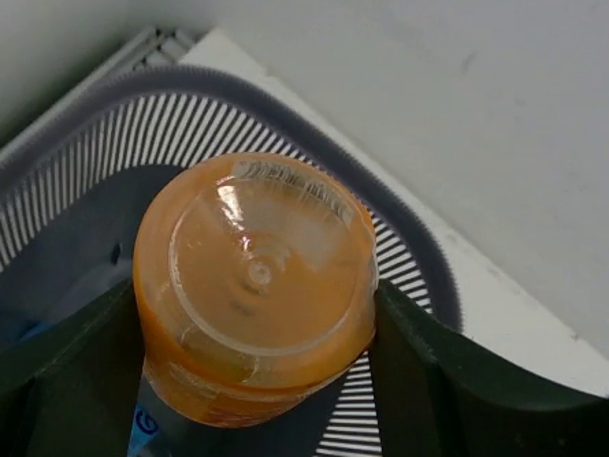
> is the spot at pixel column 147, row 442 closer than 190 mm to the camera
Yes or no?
no
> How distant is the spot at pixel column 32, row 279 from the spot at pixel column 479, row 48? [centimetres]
45.7
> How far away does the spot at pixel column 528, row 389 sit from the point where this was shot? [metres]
0.073
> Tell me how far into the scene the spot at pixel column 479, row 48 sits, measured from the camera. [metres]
0.538
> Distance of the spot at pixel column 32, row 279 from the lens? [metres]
0.355
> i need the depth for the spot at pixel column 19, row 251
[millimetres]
295
